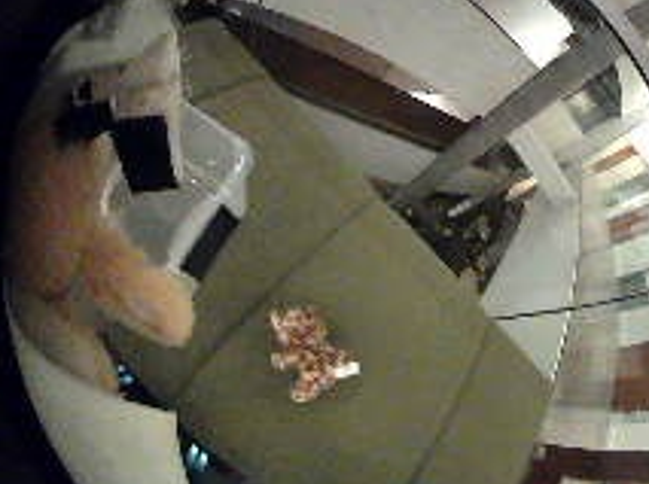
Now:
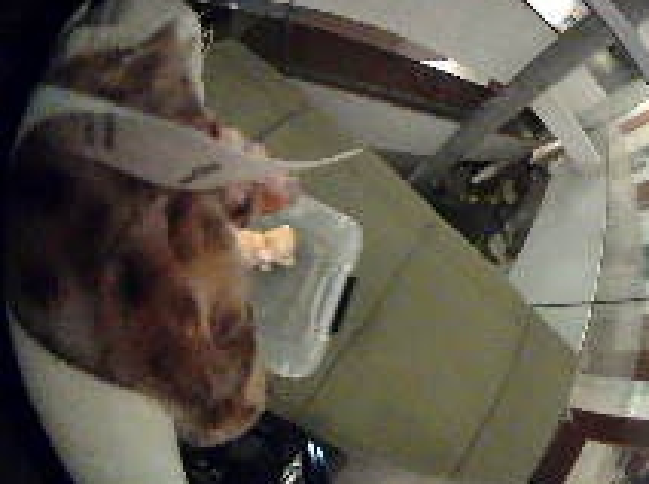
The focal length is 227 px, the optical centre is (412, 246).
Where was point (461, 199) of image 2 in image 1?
[435, 230]
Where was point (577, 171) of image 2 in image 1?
[551, 205]
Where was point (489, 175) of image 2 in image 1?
[464, 209]
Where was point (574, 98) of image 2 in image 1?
[550, 134]
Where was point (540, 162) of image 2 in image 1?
[515, 199]
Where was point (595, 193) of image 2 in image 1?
[568, 224]
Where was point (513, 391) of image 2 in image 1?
[468, 420]
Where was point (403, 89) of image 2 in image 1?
[386, 117]
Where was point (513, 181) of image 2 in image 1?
[487, 216]
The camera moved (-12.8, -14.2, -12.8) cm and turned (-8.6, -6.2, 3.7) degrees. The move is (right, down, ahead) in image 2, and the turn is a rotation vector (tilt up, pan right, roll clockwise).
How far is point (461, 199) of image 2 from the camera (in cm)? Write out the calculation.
In image 1: (435, 230)
Lens distortion: small
Without the rotation = (435, 230) rotated by (8.6, 6.2, -3.7) degrees = (459, 192)
Parallax in y = 192 − 199 = -7 px, too small to triangulate
Depth ≈ 589.4 cm
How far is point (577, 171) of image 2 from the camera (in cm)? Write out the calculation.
In image 1: (551, 205)
Lens distortion: too large to triangulate
Depth ≈ 415.6 cm
